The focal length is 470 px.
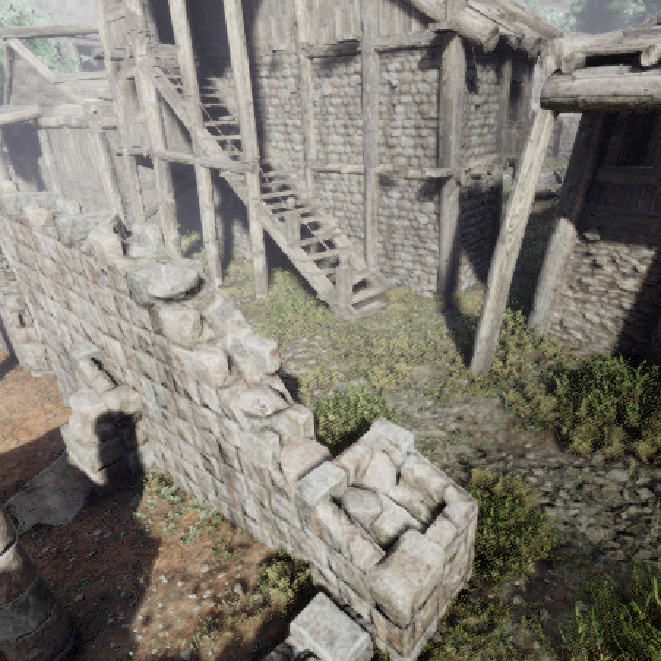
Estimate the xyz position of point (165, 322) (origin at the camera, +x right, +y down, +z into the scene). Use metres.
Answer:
(-1.90, -0.06, 5.81)

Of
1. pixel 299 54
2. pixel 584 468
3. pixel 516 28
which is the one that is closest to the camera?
pixel 584 468

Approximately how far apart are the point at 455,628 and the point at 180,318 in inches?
175

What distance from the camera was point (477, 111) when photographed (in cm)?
1211

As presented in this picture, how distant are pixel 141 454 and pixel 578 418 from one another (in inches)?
288

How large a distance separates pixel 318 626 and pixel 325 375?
245 inches

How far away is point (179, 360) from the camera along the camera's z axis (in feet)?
19.5

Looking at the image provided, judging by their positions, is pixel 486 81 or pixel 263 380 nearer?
pixel 263 380

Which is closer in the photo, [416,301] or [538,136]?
[538,136]

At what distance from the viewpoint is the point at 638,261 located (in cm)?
855

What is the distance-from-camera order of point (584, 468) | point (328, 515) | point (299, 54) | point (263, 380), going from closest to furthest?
point (328, 515) < point (263, 380) < point (584, 468) < point (299, 54)

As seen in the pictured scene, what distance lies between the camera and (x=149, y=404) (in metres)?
7.33

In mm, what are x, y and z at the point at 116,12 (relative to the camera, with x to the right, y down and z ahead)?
(-6304, -9487, 15831)

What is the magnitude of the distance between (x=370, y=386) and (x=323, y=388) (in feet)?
3.31

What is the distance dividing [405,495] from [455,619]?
1.40 m

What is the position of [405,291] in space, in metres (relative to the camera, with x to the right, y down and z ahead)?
(2.26, -1.09, 13.65)

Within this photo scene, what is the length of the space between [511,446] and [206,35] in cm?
1605

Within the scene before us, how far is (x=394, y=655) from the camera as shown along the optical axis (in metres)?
4.29

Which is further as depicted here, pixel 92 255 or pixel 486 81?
pixel 486 81

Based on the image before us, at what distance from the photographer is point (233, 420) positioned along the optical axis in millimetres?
5641

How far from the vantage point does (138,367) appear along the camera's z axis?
23.4 ft

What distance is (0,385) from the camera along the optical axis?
12.1 m

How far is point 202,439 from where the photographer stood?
6.44 meters
